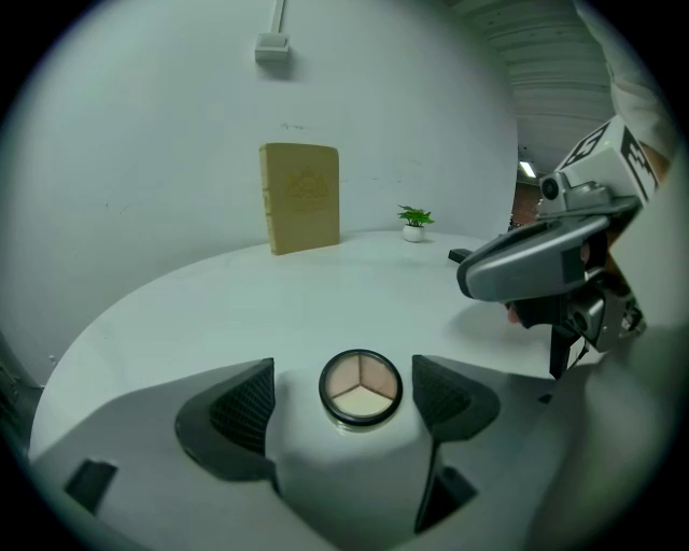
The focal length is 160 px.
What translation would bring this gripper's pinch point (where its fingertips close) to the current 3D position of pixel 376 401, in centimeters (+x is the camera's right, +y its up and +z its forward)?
(0.9, -1.4, -3.6)

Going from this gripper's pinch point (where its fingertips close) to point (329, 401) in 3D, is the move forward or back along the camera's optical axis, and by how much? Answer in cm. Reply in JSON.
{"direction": "back", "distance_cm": 2.2}

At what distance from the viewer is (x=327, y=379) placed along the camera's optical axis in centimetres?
7.9

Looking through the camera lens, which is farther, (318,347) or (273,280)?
(273,280)

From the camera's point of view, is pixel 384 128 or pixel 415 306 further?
pixel 384 128

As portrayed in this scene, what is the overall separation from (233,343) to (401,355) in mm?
149

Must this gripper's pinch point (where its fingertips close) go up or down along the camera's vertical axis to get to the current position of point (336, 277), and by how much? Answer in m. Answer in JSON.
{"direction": "up", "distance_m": 0.053}

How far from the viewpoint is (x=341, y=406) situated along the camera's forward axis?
0.078m

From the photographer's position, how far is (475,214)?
0.783m

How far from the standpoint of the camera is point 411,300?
18.5 cm

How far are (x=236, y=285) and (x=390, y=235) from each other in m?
0.447

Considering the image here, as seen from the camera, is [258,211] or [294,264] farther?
[258,211]

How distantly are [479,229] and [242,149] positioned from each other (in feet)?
4.130

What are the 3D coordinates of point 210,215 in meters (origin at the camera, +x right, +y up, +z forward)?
(-0.349, 0.161, 0.339)

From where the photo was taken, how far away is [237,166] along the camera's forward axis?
31.9cm

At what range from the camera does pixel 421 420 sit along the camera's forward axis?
0.075 m

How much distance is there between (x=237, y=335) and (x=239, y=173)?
407 mm

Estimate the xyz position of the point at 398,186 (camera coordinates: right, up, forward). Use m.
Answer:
(0.198, 0.329, 0.527)

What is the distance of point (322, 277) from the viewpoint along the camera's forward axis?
0.798ft

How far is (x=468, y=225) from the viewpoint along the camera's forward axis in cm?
79.1

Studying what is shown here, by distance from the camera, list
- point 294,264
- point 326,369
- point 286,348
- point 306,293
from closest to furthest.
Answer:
point 326,369 < point 286,348 < point 306,293 < point 294,264

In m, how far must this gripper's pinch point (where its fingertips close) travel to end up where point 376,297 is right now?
0.093

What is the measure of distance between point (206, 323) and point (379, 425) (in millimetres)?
196

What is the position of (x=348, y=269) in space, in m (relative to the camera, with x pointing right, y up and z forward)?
(0.007, 0.013, 0.266)

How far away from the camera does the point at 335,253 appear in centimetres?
33.5

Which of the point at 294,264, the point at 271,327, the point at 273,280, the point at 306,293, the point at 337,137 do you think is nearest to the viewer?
the point at 271,327

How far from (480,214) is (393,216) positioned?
73.5 centimetres
